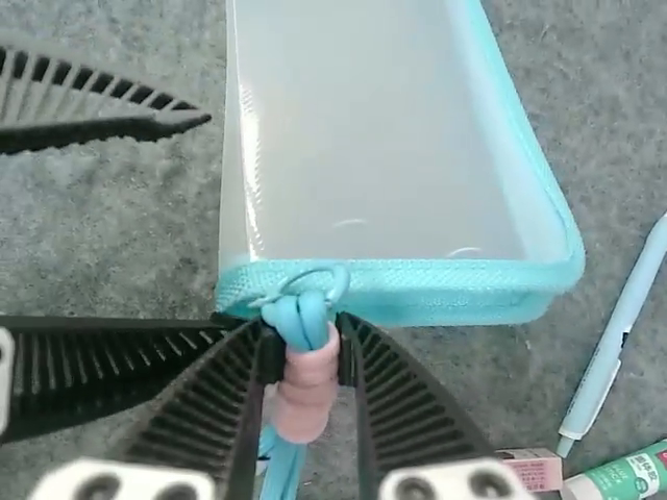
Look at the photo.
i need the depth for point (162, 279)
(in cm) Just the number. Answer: 23.2
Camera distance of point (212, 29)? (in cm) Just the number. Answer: 24.8
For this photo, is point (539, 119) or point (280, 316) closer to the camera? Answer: point (280, 316)
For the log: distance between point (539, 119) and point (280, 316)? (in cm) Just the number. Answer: 20.8
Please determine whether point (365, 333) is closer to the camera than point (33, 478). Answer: yes
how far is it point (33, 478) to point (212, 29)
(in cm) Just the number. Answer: 23.6
